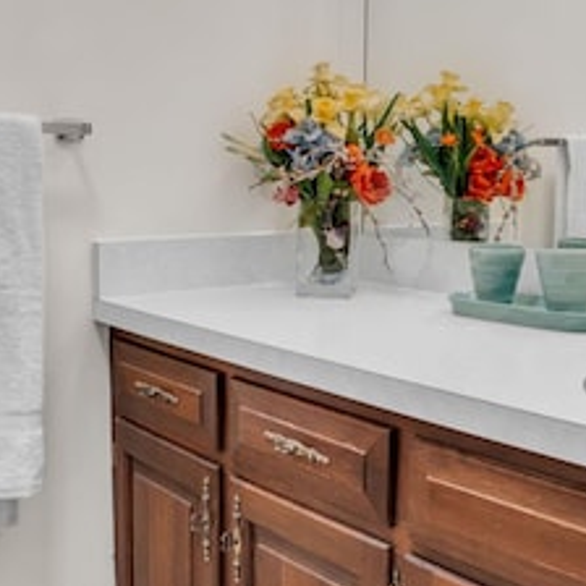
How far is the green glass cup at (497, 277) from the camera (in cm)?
167.7
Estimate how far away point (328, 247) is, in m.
1.916
